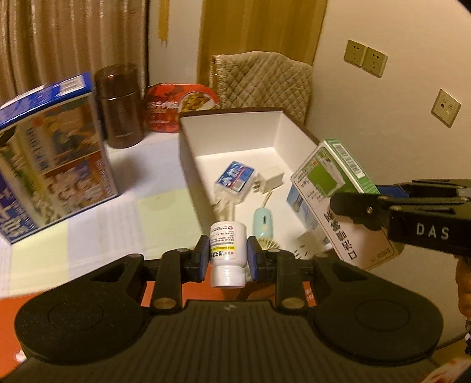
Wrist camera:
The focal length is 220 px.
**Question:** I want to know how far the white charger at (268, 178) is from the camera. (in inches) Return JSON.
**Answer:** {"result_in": 16.3}

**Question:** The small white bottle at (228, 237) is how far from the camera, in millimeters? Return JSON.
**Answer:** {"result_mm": 141}

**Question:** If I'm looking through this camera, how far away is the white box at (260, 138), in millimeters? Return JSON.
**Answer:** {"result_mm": 524}

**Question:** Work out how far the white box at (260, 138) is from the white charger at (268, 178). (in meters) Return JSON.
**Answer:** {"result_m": 0.151}

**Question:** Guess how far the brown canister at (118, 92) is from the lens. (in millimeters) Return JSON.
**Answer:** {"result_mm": 406}

